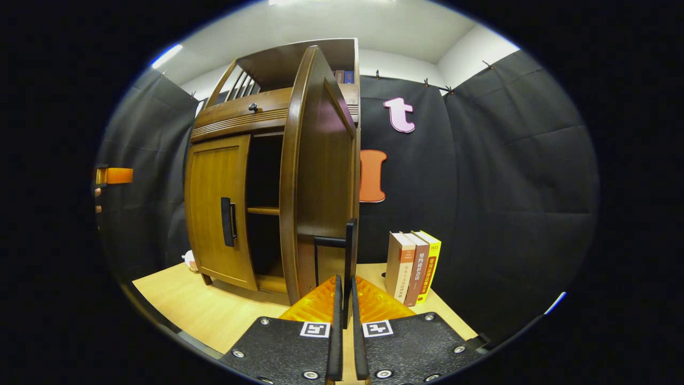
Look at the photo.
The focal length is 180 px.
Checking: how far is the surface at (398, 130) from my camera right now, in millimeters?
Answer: 928 millimeters
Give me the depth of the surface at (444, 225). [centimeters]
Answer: 93.0 centimeters
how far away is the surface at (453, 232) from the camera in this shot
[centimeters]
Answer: 92.8 centimeters
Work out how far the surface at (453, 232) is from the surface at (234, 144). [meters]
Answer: 1.246 meters
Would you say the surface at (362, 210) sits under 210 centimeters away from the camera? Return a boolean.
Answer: True
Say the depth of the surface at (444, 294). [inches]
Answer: 33.2 inches
